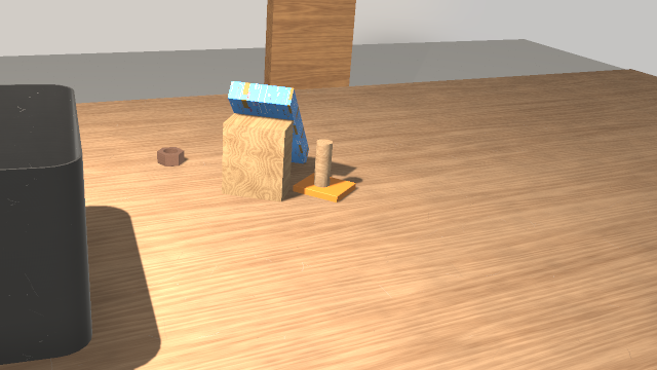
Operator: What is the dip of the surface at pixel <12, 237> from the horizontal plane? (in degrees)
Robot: 90°
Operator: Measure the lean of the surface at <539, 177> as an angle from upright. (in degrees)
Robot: 90°
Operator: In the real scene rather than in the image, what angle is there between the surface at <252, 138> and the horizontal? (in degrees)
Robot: 90°
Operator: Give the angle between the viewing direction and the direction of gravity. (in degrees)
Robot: 68°
